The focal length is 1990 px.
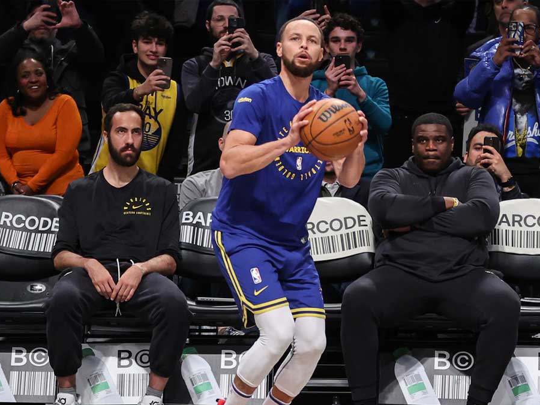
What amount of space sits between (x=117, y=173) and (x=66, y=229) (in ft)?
2.04

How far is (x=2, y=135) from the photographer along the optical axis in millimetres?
16182

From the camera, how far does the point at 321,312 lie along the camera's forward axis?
10647 mm

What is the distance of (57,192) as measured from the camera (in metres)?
15.9

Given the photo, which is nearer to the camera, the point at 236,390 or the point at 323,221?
the point at 236,390

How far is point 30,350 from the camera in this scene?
1285 cm

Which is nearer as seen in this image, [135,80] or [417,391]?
[417,391]

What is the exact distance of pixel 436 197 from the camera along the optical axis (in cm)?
1260

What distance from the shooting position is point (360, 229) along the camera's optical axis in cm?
1352

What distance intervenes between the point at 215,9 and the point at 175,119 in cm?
97

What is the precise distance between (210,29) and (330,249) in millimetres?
3770

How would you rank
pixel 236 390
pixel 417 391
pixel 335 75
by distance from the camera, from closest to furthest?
pixel 236 390 < pixel 417 391 < pixel 335 75

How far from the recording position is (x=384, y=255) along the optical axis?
1269cm

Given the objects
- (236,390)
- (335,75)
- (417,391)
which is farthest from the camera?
(335,75)

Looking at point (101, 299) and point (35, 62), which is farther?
point (35, 62)

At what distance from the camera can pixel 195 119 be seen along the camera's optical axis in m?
16.3

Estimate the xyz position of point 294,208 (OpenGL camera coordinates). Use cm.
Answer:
(13, -3, -1059)

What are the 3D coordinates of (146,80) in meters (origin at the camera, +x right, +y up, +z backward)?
(-0.96, 0.95, -15.54)

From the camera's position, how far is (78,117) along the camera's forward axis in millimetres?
16148

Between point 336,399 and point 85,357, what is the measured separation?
1623 mm

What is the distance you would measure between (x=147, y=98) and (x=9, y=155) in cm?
123

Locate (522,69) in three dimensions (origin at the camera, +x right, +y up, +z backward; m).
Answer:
(1.95, 1.03, -15.42)

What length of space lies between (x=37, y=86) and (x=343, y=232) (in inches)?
143
